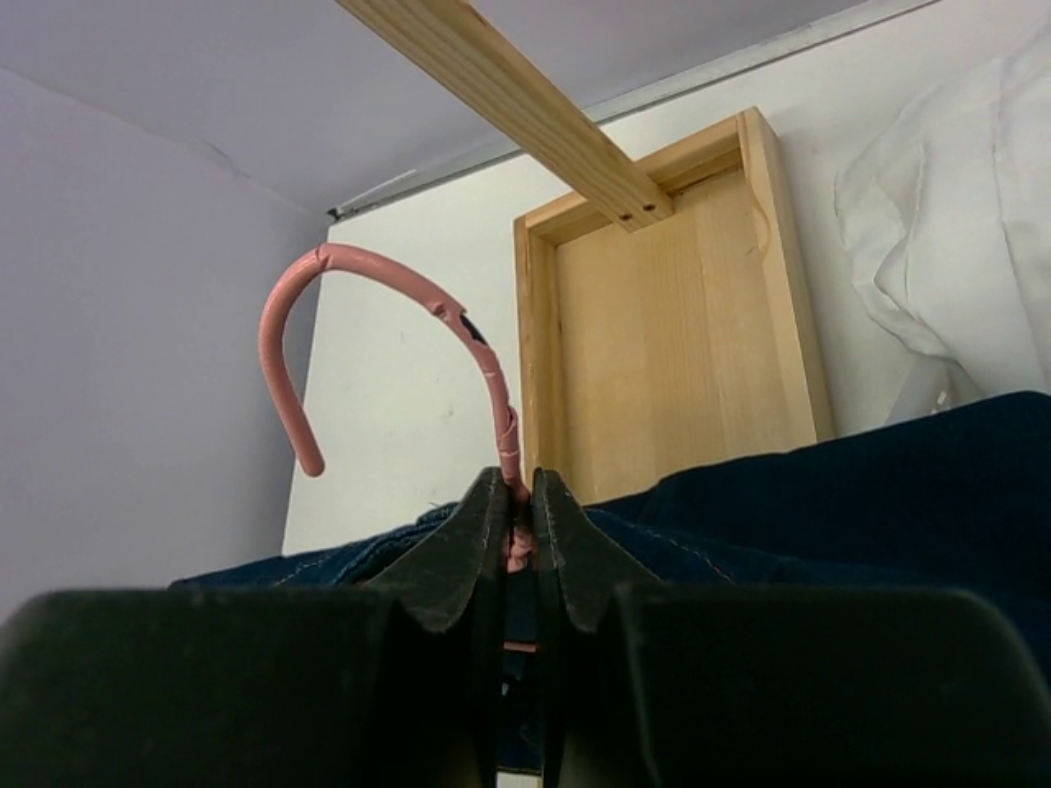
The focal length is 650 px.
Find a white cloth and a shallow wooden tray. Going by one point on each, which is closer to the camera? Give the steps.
White cloth: at (943, 204), depth ~ 30.9 cm
Shallow wooden tray: at (669, 340), depth ~ 53.4 cm
Compare the depths: 30.9 < 53.4
Closer: white cloth
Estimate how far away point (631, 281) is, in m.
0.57
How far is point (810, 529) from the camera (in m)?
0.34
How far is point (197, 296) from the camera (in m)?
0.82
